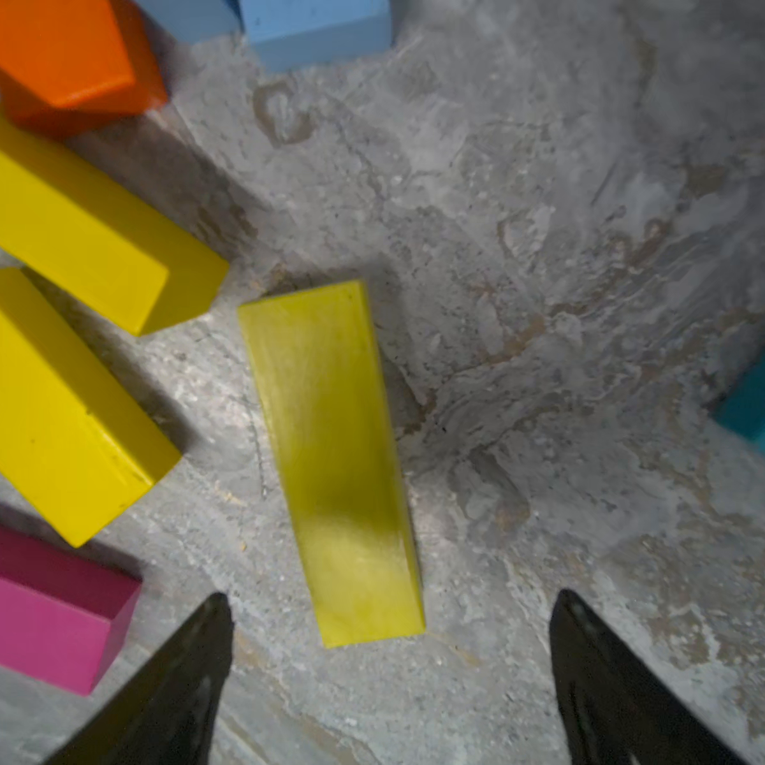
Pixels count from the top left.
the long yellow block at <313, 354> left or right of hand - left
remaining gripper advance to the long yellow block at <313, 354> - 1.1 in
